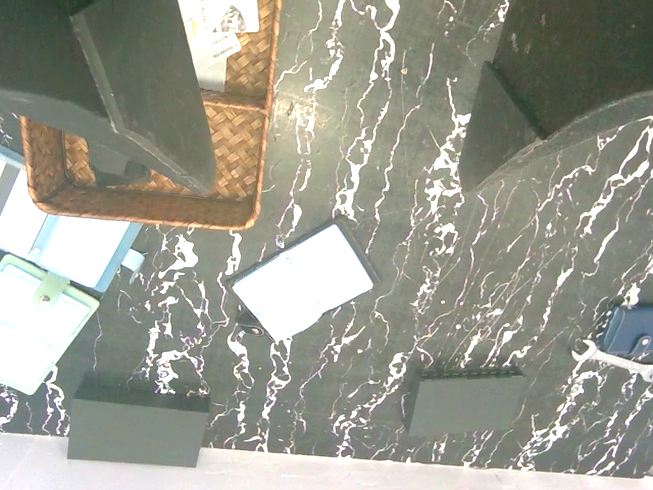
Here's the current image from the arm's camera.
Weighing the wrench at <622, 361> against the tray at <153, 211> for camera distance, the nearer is the tray.
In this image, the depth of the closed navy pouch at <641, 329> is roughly 62 centimeters.
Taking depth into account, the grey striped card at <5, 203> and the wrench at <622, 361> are 83 centimeters apart.
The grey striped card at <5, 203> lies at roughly 43 centimeters from the camera.
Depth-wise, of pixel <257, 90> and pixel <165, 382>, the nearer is pixel <257, 90>.
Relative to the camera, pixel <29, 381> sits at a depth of 52 centimeters.
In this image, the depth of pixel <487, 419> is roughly 64 centimeters.
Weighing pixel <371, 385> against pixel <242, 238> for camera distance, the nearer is pixel <242, 238>.
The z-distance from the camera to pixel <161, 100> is 10 centimeters.
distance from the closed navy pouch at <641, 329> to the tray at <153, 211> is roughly 66 centimeters
